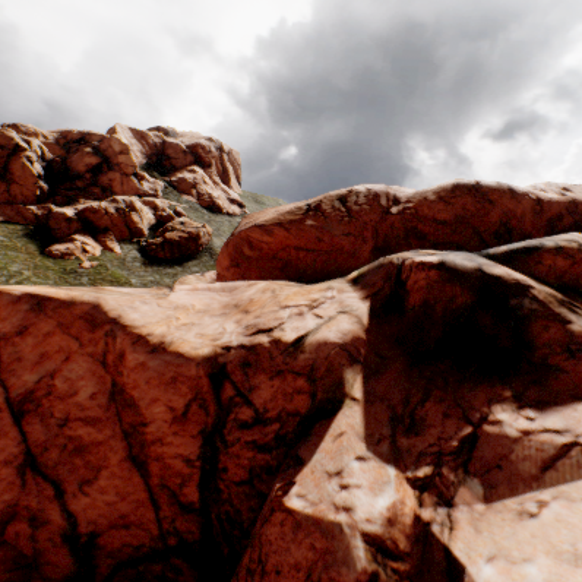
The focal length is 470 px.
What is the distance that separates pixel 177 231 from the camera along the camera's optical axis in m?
64.8

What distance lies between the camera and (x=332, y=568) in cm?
1135

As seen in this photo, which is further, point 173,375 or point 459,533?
point 173,375

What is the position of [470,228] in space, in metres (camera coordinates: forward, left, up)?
(22.39, -9.08, 3.13)

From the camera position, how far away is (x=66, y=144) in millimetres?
75219

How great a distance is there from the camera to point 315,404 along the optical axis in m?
15.6

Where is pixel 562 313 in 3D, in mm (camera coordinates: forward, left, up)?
(15711, -9646, -814)

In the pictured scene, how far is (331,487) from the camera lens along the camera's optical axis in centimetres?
1262

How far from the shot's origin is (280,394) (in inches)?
635

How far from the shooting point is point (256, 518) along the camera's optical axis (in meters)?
15.7

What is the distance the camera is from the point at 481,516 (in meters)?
12.1

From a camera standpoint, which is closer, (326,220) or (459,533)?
(459,533)

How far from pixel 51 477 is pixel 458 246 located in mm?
18874

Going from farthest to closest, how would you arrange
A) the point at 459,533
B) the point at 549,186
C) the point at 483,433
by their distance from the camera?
the point at 549,186 > the point at 483,433 > the point at 459,533

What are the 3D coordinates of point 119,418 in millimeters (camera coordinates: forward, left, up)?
(17407, 5531, -4072)

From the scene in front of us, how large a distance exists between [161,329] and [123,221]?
50.9 metres

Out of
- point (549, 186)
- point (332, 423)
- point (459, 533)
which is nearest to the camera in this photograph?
point (459, 533)

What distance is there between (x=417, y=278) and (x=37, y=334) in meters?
14.2

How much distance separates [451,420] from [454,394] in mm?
1088

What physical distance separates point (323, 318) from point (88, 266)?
4586 centimetres

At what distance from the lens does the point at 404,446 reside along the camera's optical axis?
45.5 ft

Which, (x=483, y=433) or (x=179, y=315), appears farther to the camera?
(x=179, y=315)

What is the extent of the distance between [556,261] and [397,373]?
8.52m
